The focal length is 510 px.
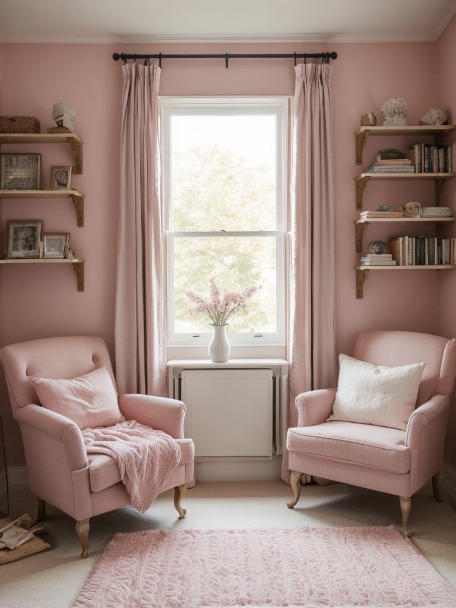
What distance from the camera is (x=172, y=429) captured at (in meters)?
2.80

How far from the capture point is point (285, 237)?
3438mm

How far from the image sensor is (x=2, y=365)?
9.80ft

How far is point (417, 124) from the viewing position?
3340 millimetres

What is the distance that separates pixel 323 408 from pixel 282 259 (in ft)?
3.36

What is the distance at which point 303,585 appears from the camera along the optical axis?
211cm

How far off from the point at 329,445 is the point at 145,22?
267 centimetres

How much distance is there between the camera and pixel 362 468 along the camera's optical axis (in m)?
2.59

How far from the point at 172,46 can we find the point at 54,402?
233 cm

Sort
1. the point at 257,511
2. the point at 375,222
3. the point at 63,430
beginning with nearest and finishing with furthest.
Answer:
1. the point at 63,430
2. the point at 257,511
3. the point at 375,222

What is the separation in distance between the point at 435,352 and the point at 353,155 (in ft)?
4.49

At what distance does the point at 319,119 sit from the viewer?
326 cm

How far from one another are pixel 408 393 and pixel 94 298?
201 cm

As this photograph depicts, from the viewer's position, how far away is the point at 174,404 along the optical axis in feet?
9.27

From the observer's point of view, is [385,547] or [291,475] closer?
[385,547]

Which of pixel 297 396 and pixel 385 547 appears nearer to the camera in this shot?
pixel 385 547

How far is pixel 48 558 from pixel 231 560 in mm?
843

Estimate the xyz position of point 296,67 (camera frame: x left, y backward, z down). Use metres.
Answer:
(-0.43, -3.26, -1.50)

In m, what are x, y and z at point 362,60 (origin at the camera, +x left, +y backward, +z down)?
(-0.87, -3.34, -1.58)

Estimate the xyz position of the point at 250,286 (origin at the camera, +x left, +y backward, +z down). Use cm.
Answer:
(-14, -319, -11)

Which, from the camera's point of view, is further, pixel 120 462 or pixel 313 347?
pixel 313 347

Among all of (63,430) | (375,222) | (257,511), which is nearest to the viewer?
(63,430)

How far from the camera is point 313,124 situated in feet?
10.7
